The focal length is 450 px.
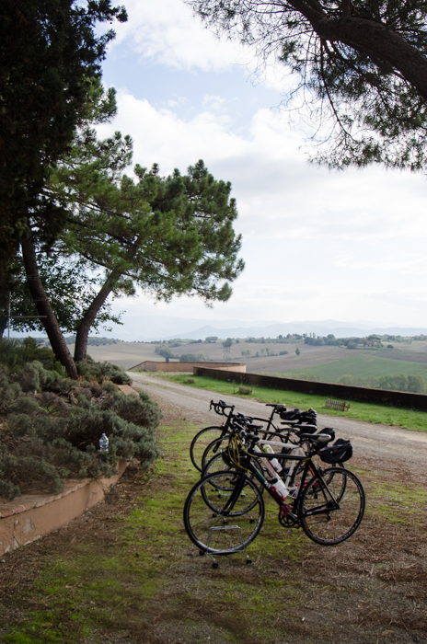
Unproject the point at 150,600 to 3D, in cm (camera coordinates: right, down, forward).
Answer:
(-38, 169, 271)

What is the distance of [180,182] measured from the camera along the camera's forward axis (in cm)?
1659

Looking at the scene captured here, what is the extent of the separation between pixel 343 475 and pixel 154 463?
293cm

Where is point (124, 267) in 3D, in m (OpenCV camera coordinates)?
(-2.60, -1.60, 13.07)

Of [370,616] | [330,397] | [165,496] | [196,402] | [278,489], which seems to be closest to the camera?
[370,616]

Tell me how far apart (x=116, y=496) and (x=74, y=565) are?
5.05ft

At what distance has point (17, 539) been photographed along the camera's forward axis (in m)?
3.33

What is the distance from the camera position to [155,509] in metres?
4.36

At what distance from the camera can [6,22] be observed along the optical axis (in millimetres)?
6258

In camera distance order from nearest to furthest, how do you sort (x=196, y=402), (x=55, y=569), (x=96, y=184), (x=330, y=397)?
(x=55, y=569)
(x=96, y=184)
(x=196, y=402)
(x=330, y=397)

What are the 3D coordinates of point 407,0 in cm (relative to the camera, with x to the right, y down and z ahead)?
(258, -428, 594)

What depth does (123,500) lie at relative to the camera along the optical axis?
4594 mm

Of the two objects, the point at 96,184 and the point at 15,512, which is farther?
the point at 96,184

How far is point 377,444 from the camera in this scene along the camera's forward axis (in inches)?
339

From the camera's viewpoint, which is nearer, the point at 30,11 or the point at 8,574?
the point at 8,574

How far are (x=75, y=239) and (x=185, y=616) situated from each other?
11.7 m

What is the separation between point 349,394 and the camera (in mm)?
17141

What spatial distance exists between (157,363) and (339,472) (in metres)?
33.9

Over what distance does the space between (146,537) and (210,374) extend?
24998mm

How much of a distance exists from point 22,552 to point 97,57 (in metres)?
7.90

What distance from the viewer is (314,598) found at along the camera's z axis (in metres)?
2.77

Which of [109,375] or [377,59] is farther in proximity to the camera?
[109,375]

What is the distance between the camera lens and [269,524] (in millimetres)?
4066
